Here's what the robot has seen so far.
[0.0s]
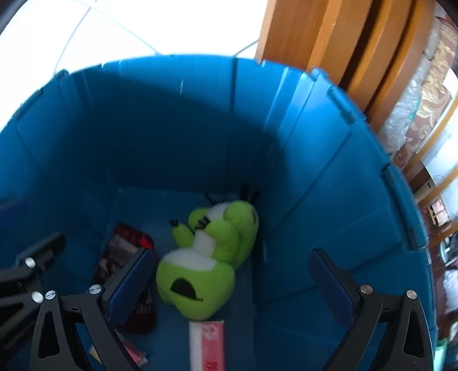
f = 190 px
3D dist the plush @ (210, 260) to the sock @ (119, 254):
16.8 cm
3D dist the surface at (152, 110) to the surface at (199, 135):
9.1 cm
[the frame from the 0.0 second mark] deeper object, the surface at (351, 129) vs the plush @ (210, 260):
The plush @ (210, 260)
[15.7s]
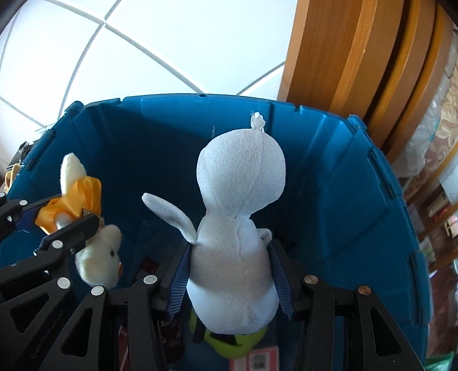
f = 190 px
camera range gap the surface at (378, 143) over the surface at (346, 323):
36.0 cm
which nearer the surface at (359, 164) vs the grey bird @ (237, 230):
The grey bird @ (237, 230)
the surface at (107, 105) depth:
19.2 cm
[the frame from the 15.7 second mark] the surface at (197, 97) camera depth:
19.4 cm
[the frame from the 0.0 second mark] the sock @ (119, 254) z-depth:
27.2 cm
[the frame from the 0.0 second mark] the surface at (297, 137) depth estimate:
24.1 cm
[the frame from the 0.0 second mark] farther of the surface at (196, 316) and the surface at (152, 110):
The surface at (152, 110)
